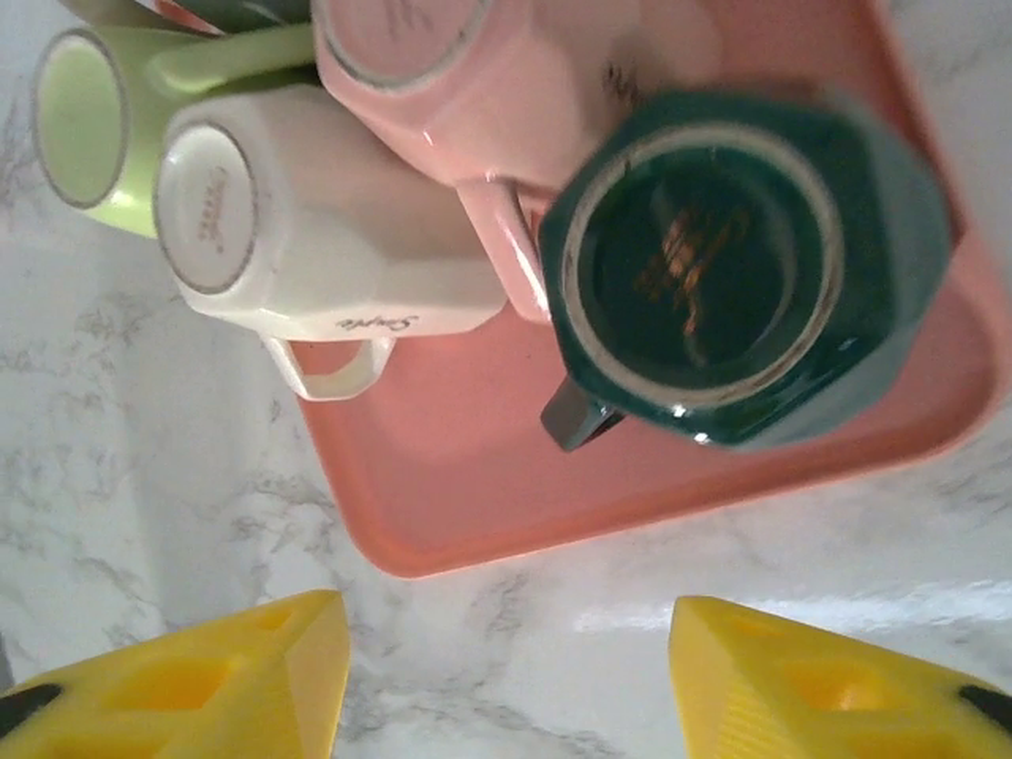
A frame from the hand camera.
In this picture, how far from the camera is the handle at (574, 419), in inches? Roughly 6.8 inches.
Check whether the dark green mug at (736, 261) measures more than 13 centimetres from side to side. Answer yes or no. No
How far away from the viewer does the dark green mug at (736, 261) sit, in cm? Approximately 10.2 centimetres.
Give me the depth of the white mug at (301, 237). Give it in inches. 6.3 inches from the camera.
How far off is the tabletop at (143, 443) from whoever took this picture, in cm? Close to 40.8 centimetres.
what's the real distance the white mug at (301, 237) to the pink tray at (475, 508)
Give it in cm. Best guess: 15.2 centimetres.
